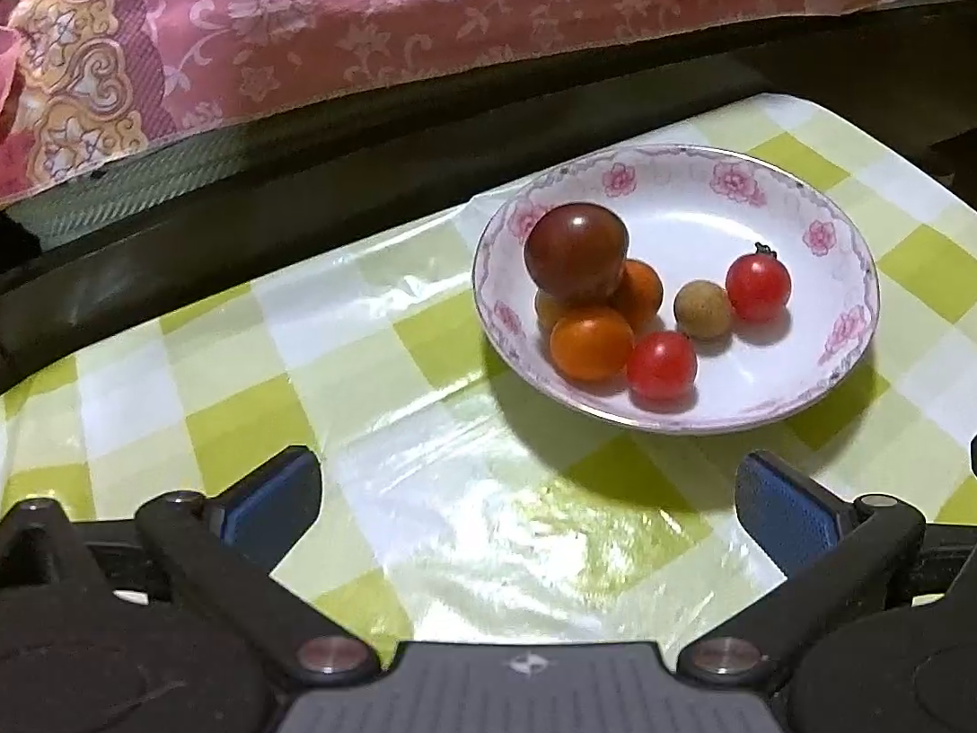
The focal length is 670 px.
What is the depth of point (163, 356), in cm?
30.3
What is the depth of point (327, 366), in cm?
29.9
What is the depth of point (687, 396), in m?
0.261
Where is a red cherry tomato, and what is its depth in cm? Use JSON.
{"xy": [758, 282], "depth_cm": 27.6}
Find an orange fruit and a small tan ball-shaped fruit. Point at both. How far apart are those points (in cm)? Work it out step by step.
Orange fruit: pixel (594, 340), depth ~ 25.8 cm
Small tan ball-shaped fruit: pixel (703, 306), depth ~ 27.6 cm
Difference across the image ~ 5.0 cm
Depth difference = 27.6 - 25.8 = 1.8 cm
Total distance = sqrt(difference across the image**2 + depth difference**2) = sqrt(5.0**2 + 1.8**2) = 5.3 cm
